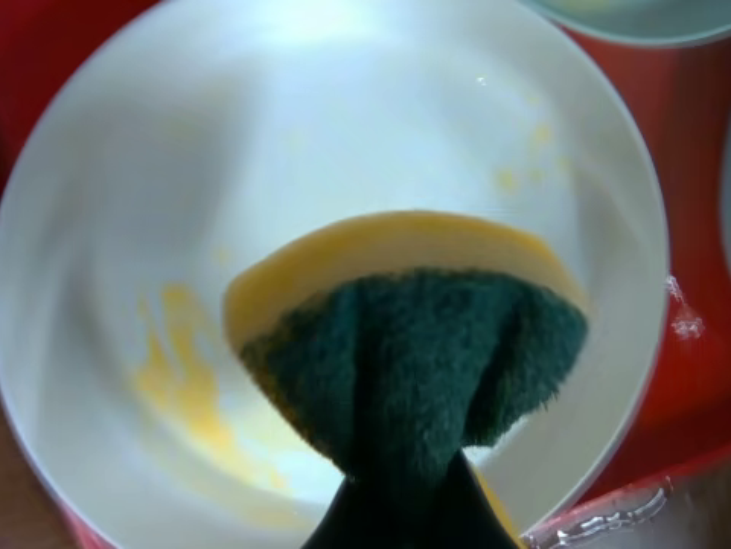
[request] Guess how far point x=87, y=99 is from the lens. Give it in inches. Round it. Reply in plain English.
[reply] It's roughly 5 inches from the lens.
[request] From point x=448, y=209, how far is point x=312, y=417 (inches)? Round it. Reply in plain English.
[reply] That's roughly 4 inches.
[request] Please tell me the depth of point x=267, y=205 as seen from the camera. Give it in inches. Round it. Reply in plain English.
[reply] That's 6 inches.
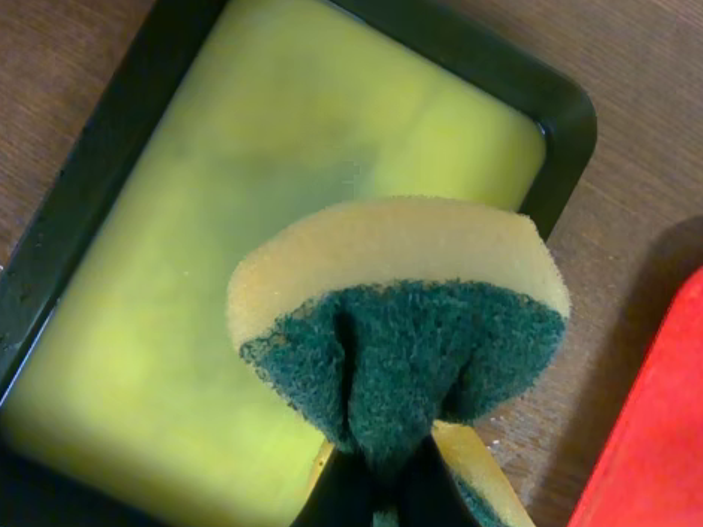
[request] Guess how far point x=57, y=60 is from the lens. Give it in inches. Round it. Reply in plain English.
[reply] It's roughly 10 inches from the lens.
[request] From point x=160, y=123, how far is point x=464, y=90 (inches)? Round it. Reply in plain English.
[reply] That's roughly 6 inches.
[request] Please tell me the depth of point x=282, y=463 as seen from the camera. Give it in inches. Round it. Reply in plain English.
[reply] That's 9 inches.
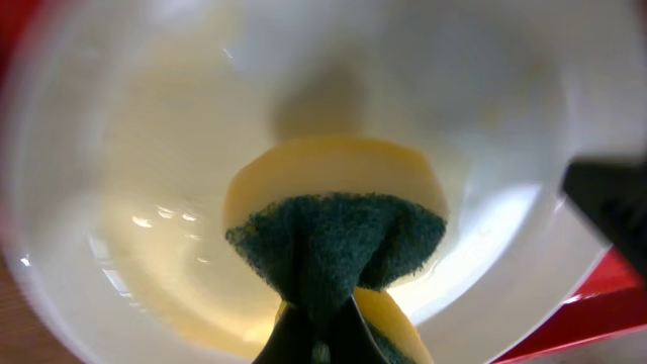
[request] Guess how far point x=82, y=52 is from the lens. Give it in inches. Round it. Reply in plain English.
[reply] It's roughly 3 inches from the lens.
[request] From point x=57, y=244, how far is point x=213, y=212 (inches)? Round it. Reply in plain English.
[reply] That's roughly 2 inches.
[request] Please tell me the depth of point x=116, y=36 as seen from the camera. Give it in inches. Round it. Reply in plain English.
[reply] That's 3 inches.
